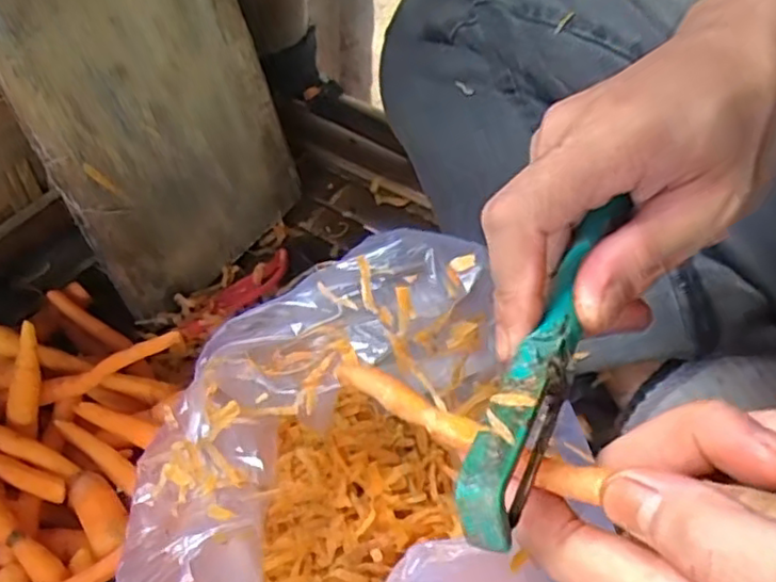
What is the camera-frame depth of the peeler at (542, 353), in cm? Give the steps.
Opposite edges: (612, 198), (482, 551)
Actual span parallel to the image plane ~ 10.9 cm
Span in pixels = sqrt((612 - 482)**2 + (551 - 198)**2) = 376 px
Focal length ~ 700 px
Depth = focal length * actual span / span in pixels = 700 * 10.9 / 376 = 20.3 cm
